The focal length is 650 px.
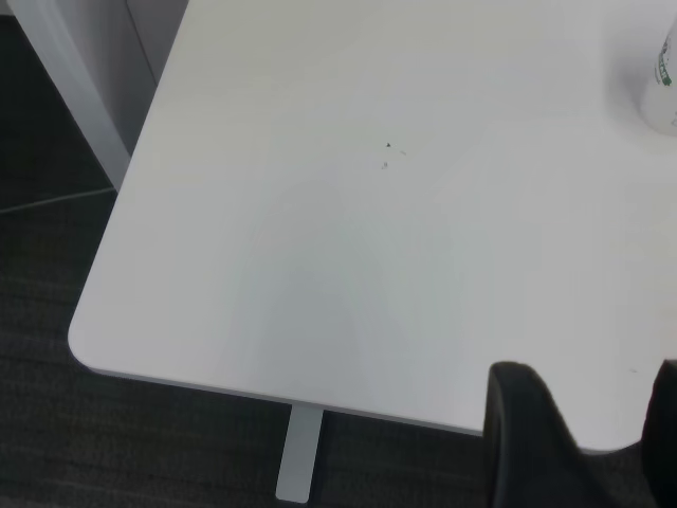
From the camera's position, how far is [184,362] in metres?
0.491

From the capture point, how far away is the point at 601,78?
603mm

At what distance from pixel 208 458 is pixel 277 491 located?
0.554ft

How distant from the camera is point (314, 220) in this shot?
541mm

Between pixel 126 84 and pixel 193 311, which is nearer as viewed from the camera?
pixel 193 311

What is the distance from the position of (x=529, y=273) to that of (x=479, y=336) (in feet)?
0.225

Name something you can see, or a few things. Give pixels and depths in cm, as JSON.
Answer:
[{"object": "table leg", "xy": [297, 455], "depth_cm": 135.1}]

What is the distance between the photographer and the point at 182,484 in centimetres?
136.0

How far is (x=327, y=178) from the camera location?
0.560 m

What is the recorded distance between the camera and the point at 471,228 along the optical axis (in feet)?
1.761

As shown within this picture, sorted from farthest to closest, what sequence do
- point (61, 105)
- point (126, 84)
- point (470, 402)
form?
point (61, 105), point (126, 84), point (470, 402)

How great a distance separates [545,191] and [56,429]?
49.05 inches

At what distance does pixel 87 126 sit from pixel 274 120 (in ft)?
0.561

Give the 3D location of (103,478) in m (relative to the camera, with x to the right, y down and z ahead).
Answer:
(-0.507, 0.455, 1.369)

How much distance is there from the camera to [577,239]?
20.93 inches

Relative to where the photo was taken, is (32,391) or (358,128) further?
(32,391)

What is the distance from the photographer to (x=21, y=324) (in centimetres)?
152.0

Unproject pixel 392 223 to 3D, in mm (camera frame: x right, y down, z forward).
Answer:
(39, -32, 540)
